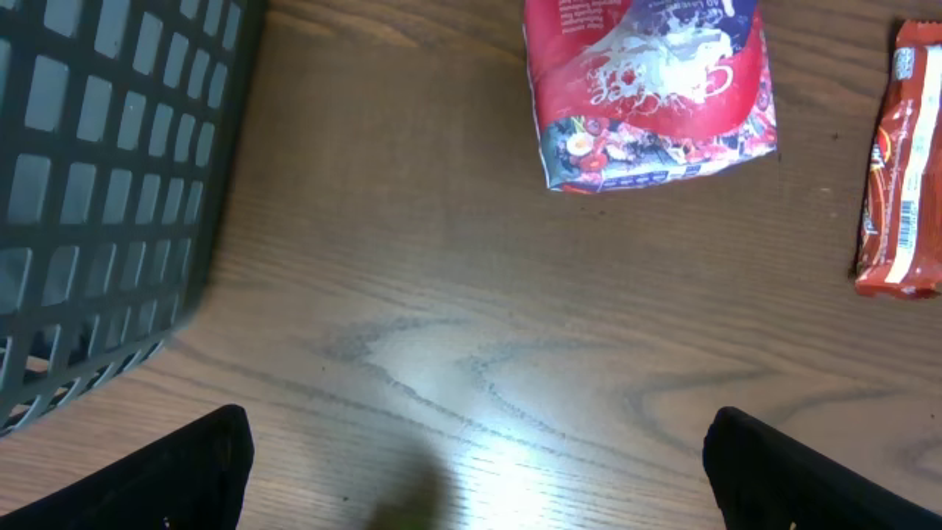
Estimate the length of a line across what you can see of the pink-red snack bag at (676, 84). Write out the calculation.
Actual span ≈ 13.3 cm
Edges: (534, 99), (769, 75)
Apparent span = √((769 - 534)² + (99 - 75)²) = 236 px
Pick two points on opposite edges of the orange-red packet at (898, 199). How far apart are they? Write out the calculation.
Actual span ≈ 17.0 cm
Edges: (898, 34), (898, 296)
Apparent span = 296 - 34 = 262 px
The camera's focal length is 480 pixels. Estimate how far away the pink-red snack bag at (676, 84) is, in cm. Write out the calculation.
Depth = focal length · actual span / apparent span = 480 · 13.3 / 236 = 27.1 cm
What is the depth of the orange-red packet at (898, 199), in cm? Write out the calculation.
Depth = focal length · actual span / apparent span = 480 · 17.0 / 262 = 31.1 cm
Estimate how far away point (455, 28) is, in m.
0.329
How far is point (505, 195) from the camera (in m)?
0.334
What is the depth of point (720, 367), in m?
0.332
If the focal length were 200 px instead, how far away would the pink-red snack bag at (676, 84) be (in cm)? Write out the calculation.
Depth = focal length · actual span / apparent span = 200 · 13.3 / 236 = 11.3 cm
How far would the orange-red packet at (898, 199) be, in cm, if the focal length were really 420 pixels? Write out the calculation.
Depth = focal length · actual span / apparent span = 420 · 17.0 / 262 = 27.3 cm
